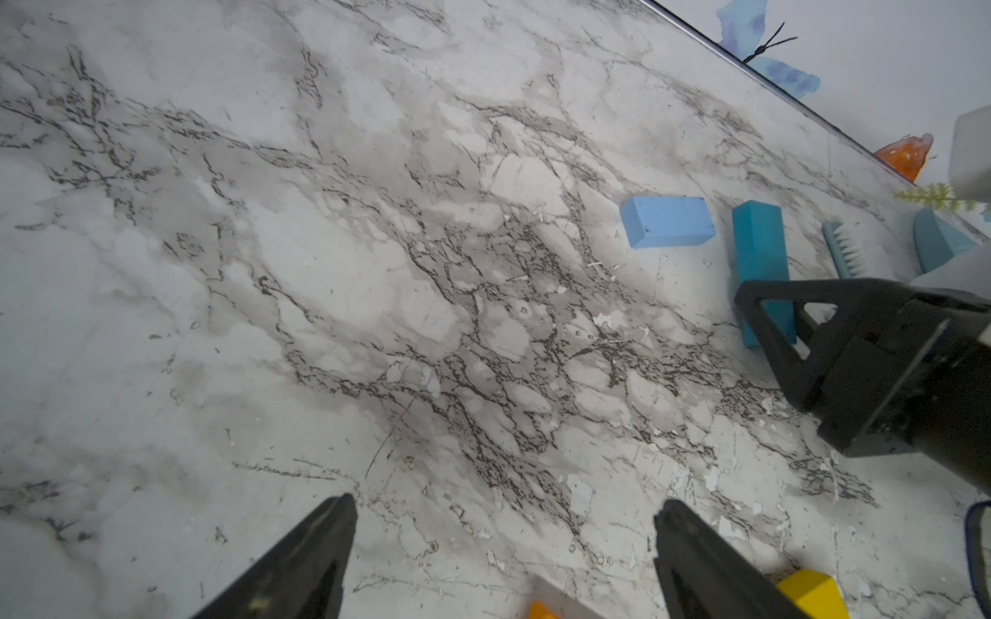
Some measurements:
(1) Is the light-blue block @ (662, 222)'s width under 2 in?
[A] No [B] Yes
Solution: [B]
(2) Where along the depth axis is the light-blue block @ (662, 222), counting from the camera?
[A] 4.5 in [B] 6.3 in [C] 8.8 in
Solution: [C]
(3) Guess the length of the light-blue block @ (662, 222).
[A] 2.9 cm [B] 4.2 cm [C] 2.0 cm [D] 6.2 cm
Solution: [D]
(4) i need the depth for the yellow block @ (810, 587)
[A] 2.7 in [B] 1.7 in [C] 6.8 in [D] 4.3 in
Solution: [C]
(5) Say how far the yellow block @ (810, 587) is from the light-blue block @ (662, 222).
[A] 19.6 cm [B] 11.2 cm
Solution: [A]
